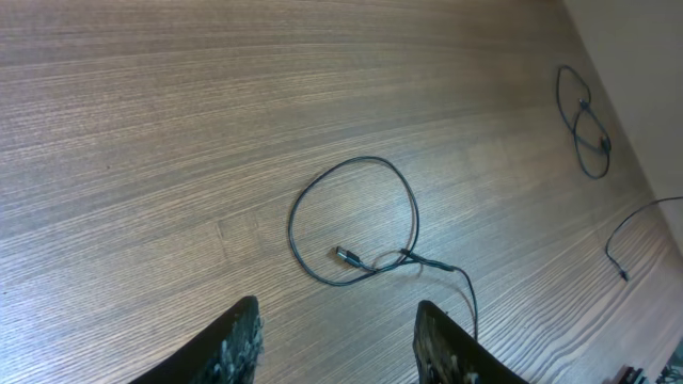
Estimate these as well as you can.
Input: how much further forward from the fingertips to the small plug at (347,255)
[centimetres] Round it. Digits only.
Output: 24
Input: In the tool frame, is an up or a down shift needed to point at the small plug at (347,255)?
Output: down
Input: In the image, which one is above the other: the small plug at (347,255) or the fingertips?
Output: the small plug at (347,255)
